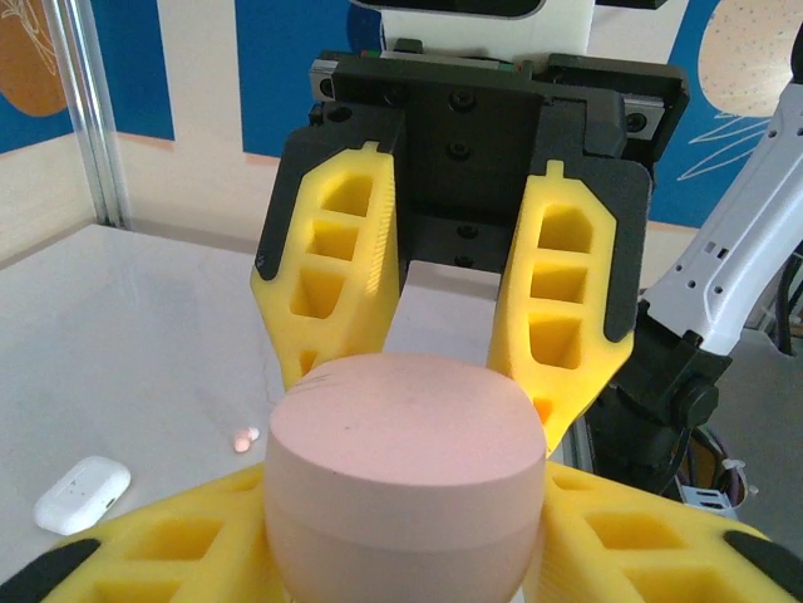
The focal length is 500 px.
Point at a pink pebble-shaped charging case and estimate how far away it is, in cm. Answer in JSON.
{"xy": [405, 464], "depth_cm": 6.1}
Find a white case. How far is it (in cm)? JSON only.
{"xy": [70, 508], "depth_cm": 34.5}
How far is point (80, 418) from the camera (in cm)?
43.8
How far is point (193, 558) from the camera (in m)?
0.069
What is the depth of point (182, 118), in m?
0.726
